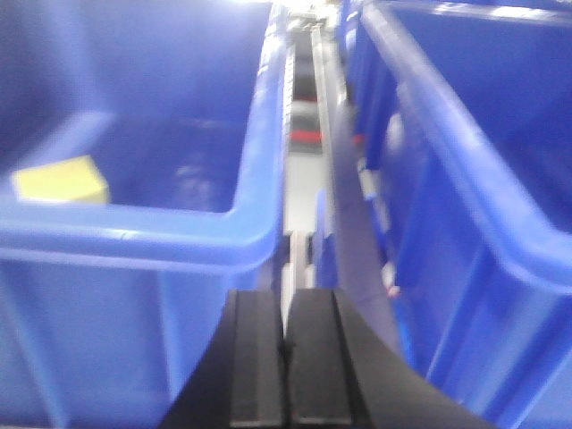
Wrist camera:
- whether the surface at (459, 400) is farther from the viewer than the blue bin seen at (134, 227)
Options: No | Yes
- Yes
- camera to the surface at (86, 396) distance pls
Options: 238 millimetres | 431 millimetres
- 238 millimetres
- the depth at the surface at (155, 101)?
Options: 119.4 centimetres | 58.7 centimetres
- 58.7 centimetres
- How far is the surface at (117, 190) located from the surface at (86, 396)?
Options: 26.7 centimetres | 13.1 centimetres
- 26.7 centimetres
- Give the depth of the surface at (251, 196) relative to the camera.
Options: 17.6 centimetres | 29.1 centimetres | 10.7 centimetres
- 17.6 centimetres
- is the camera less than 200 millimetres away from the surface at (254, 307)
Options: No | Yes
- Yes
